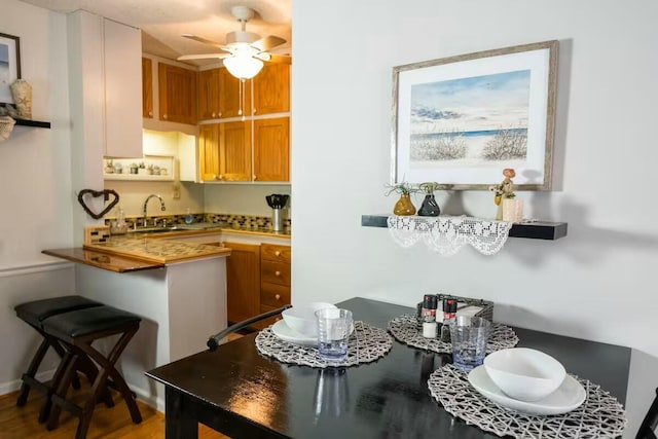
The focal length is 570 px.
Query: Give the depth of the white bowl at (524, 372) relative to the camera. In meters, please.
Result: I'd say 1.31 meters.
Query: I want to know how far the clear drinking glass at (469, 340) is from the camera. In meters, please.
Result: Close to 1.41 meters.
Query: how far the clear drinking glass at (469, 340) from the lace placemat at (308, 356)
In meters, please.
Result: Approximately 0.41 meters.
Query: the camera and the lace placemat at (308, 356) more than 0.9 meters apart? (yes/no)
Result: yes
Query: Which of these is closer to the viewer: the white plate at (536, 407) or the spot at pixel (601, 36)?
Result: That would be the white plate at (536, 407).
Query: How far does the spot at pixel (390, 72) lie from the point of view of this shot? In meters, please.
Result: 1.97 meters, roughly.
